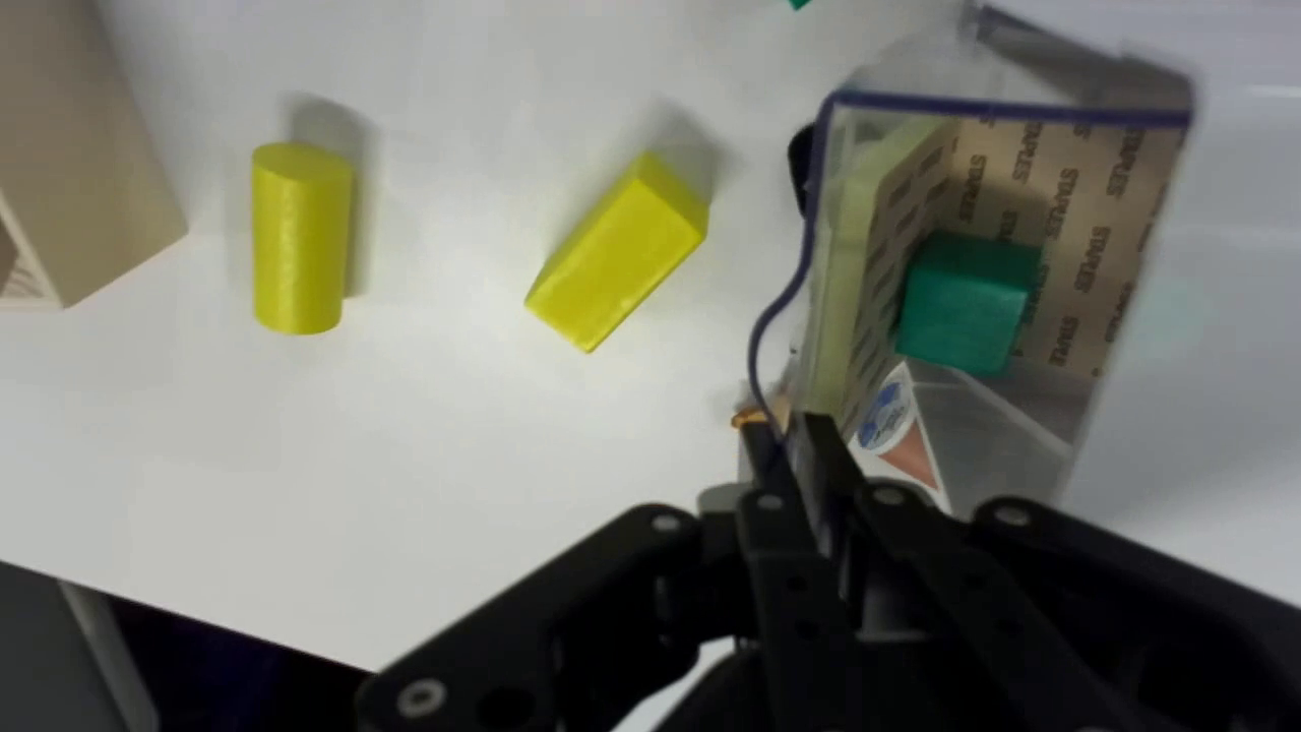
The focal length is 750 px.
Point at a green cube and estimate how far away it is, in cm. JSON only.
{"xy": [967, 301], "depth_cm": 20.8}
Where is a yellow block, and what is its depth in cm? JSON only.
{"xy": [616, 252], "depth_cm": 23.9}
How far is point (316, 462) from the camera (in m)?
0.347
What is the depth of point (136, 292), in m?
0.304
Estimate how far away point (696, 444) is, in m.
0.317
